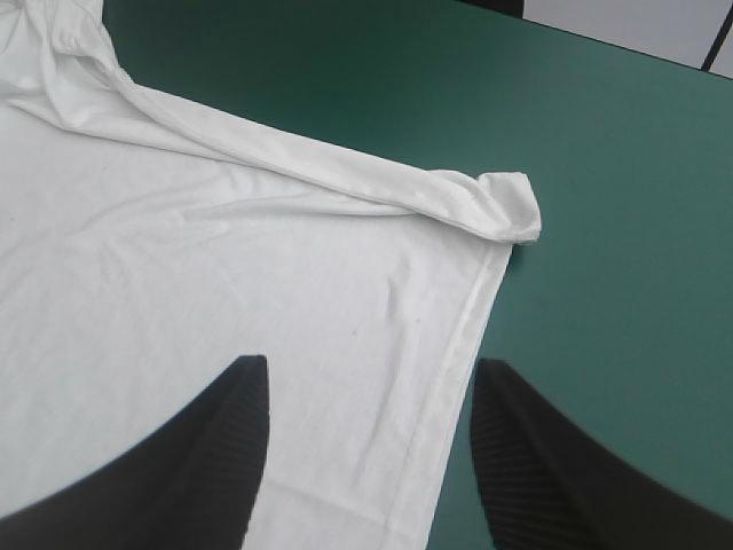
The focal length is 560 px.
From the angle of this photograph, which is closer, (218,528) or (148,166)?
(218,528)

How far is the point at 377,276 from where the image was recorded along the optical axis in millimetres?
444

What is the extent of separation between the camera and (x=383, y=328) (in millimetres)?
423

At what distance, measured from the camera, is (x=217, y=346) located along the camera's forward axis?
0.418m

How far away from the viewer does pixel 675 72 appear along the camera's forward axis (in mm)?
546

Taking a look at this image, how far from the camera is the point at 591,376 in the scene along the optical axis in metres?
0.411

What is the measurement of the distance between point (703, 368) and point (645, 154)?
0.627 ft

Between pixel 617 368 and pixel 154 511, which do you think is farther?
pixel 617 368

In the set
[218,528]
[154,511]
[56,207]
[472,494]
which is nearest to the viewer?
[154,511]

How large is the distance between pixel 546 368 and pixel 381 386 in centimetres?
12.1

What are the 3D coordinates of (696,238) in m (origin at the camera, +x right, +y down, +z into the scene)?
(0.269, -0.008, 0.463)

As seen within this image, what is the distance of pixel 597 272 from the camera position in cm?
44.8

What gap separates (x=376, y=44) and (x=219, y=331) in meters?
0.321

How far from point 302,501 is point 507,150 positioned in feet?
1.080

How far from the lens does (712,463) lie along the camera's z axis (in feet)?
1.261

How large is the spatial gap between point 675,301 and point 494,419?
1.297 feet

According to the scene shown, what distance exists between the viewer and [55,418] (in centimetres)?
39.3

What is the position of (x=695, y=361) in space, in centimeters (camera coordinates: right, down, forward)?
(24.0, 8.2, 41.6)

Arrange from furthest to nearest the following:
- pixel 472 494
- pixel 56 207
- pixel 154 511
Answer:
pixel 56 207, pixel 472 494, pixel 154 511

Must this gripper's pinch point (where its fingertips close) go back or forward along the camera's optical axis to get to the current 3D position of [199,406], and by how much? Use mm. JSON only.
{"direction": "back", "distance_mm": 27}

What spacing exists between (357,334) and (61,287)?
0.760ft

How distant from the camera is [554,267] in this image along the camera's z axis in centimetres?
45.0

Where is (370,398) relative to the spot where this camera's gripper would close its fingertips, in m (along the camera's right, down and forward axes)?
(0.002, 0.073, 0.275)

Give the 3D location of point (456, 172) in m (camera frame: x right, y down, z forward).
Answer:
(0.078, -0.065, 0.482)

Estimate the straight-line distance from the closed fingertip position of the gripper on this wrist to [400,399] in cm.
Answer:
27.9

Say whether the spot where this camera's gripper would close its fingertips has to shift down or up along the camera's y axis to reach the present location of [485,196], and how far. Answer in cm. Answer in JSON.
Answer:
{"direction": "up", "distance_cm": 7.5}
